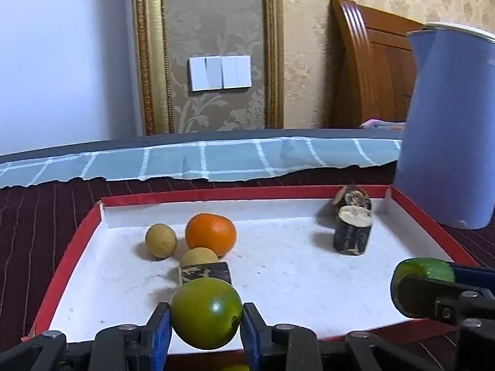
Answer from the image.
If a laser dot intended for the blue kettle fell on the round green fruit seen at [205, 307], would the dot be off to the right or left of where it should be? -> Left
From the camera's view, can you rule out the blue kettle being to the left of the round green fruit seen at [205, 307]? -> Yes
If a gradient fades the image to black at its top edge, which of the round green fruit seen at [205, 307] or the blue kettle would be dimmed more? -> The blue kettle
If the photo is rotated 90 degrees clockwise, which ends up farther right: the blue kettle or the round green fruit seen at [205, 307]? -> The blue kettle
